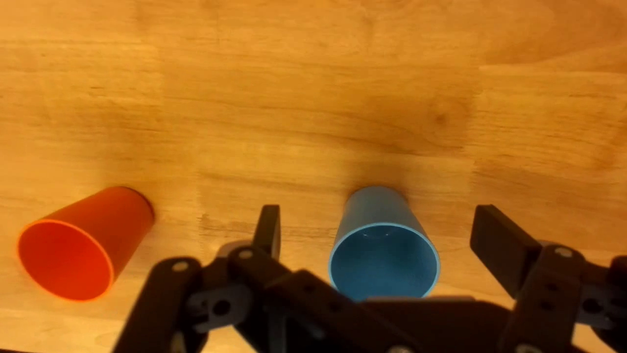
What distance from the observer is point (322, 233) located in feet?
1.152

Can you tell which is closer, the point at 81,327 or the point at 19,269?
the point at 19,269

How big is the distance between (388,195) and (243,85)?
0.502 ft

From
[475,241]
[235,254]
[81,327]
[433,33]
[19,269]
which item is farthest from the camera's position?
[81,327]

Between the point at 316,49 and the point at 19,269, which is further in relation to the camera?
the point at 19,269

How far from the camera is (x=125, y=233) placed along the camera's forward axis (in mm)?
306

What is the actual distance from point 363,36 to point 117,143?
0.785 ft

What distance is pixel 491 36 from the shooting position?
0.270m

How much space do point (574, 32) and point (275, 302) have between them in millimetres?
299

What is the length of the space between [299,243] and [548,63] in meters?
0.261

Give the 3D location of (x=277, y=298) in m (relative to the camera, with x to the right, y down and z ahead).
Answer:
(-0.009, 0.030, 0.090)

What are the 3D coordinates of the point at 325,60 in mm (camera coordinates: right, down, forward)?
(9, -94, 287)

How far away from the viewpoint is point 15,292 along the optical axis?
422 mm

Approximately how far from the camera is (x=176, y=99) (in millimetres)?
310

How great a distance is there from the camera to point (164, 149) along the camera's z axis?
13.00 inches

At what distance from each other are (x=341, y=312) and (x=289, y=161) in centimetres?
24.8

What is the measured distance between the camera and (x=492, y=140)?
0.301 m

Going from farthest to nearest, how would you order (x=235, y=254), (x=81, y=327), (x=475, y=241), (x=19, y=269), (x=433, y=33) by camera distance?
(x=81, y=327), (x=19, y=269), (x=433, y=33), (x=475, y=241), (x=235, y=254)

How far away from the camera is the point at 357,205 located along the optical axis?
29.3 centimetres

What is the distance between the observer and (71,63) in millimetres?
306

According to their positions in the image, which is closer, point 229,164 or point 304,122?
point 304,122

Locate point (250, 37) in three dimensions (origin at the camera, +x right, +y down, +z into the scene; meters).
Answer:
(-0.051, -0.112, 0.285)

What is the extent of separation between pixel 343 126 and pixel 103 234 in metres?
0.211
